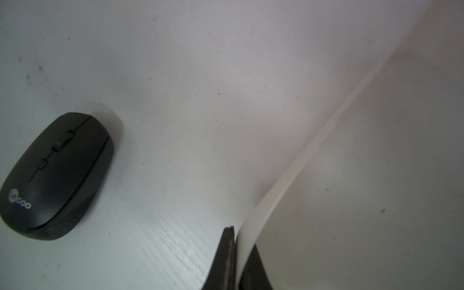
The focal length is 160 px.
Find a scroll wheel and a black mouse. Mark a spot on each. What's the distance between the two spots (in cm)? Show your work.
Scroll wheel: at (60, 143), depth ≈ 12.0 cm
Black mouse: at (54, 180), depth ≈ 11.5 cm
Gap across the image ≈ 2.5 cm
Depth gap = 12.0 − 11.5 = 0.5 cm
Straight-line distance = √(gap across the image² + depth gap²) = √(2.5² + 0.5²) = 2.5 cm
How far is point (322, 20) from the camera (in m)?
0.138
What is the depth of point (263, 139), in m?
0.132
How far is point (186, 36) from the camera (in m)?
0.148
